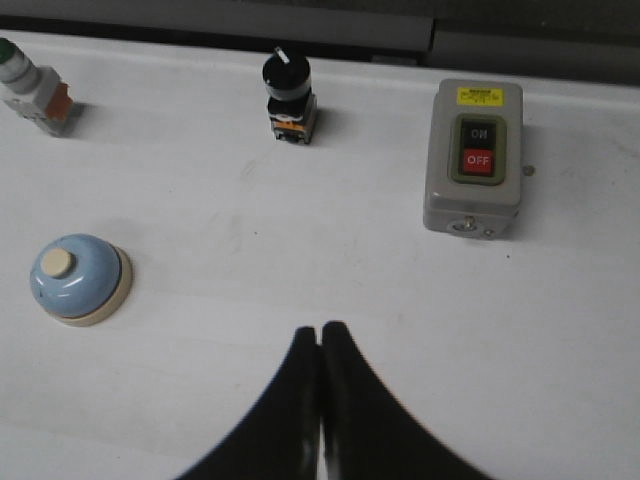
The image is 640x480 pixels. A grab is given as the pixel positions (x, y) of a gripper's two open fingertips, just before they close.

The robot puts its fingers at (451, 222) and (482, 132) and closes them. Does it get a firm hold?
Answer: No

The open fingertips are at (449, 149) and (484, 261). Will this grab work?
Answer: No

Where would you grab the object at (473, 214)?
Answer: [[411, 157], [527, 169]]

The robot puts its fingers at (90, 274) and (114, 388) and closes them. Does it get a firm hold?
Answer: No

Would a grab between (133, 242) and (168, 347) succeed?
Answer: No

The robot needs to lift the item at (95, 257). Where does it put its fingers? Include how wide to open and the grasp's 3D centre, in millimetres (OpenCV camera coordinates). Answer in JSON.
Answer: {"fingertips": [[42, 330], [125, 236]], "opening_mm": 82, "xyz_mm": [-162, 37, 348]}

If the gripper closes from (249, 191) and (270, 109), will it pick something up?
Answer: No

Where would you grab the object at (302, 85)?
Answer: [[252, 93], [325, 102]]

